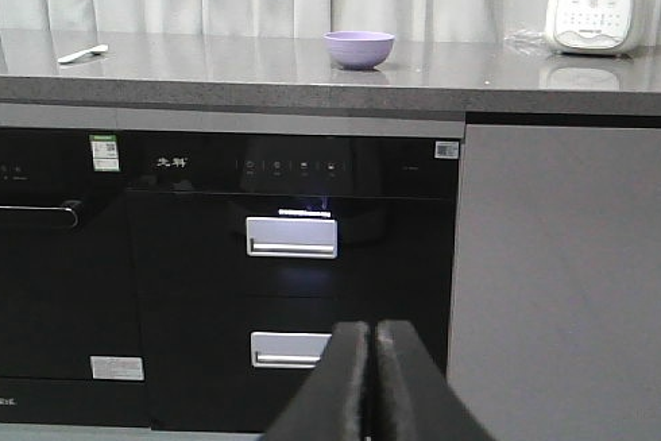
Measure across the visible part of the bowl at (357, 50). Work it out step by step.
True size ≈ 11.2 cm
Endpoints: (328, 50), (390, 50)
Size in the image = 390 − 328 = 62 px
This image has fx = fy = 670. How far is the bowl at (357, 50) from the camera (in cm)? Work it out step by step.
Distance = focal length × true size ÷ size in the image = 670 × 11.2 ÷ 62 = 121.0 cm
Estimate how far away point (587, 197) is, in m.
1.151
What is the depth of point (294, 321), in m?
1.230
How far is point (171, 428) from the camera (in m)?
1.331
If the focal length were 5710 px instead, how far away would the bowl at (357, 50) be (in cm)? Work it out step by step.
Distance = focal length × true size ÷ size in the image = 5710 × 11.2 ÷ 62 = 1031.5 cm
